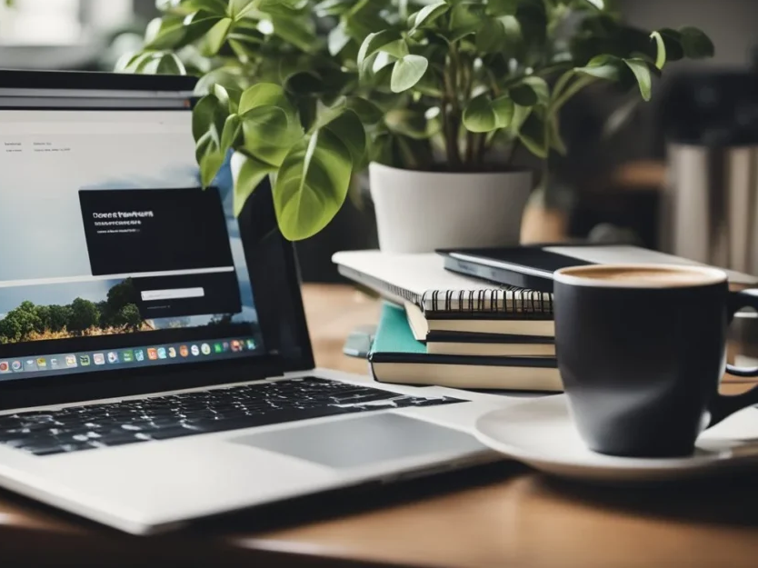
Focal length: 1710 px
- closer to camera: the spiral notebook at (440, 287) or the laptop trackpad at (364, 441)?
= laptop trackpad
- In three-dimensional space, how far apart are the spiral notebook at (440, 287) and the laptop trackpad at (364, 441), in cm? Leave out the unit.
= 16.9
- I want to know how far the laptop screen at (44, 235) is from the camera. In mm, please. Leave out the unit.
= 923
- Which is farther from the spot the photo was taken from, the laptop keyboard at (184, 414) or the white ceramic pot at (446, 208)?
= white ceramic pot
